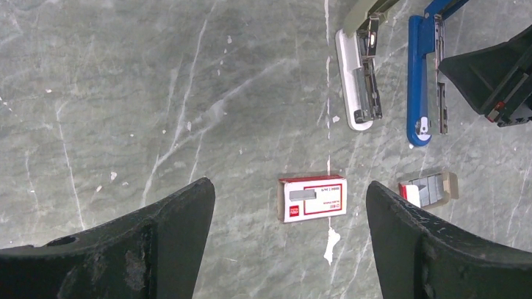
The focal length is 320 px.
Does the red-and-white box at pixel [310, 196] appear on the right-hand side relative to the gripper? Write 1 for yes and 0 for no.
Answer: 1
From the tips of the fingers, how far forward along the approach axis is the red-and-white box at pixel [310, 196]? A rough figure will do. Answer in a sentence.
Answer: The fingertips would draw even with the red-and-white box at pixel [310, 196] after a forward move of 7 centimeters.
